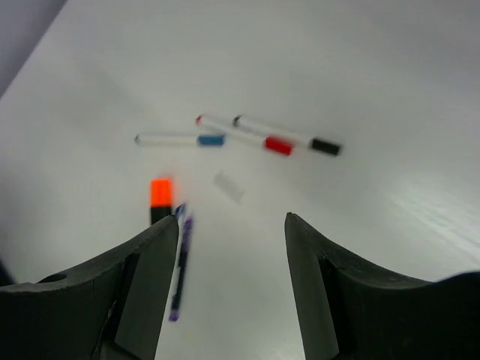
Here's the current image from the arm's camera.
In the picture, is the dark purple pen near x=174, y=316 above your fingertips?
No.
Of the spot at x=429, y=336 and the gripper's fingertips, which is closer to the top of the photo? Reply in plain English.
The gripper's fingertips are closer to the top edge than the spot at x=429, y=336.
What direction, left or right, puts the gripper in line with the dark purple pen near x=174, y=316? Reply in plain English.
Going by the photo, left.
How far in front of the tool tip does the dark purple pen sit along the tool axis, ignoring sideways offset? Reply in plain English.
1.3 cm or so.
